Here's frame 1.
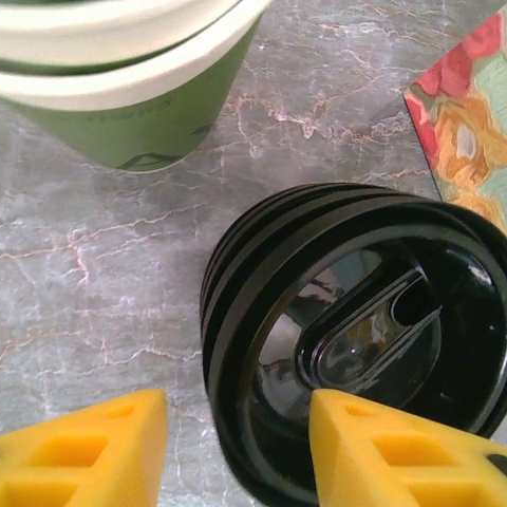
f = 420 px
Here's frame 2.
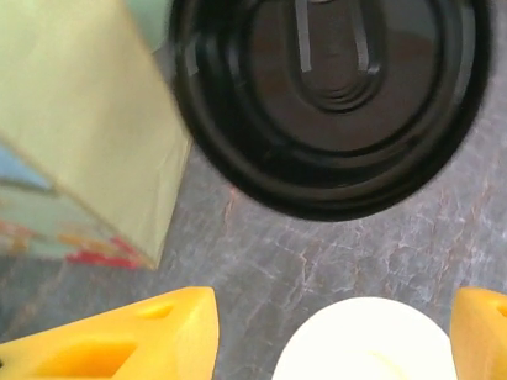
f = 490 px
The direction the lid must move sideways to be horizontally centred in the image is left.
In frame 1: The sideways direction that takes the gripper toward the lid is right.
